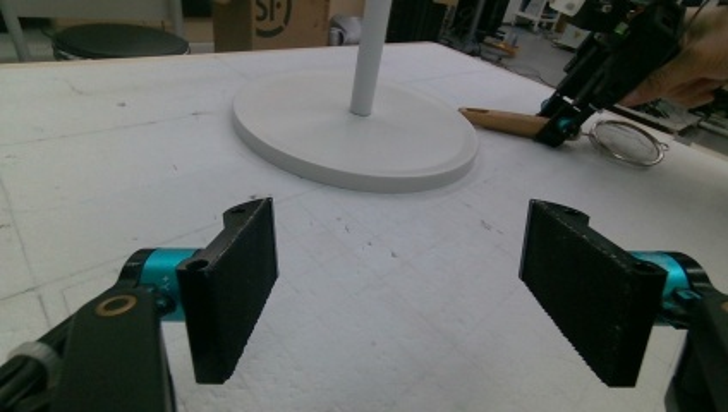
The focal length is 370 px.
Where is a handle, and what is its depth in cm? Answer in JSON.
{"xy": [502, 122], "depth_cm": 39.4}
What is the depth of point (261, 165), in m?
0.263
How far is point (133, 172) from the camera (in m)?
0.230
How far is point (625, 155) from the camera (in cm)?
40.8
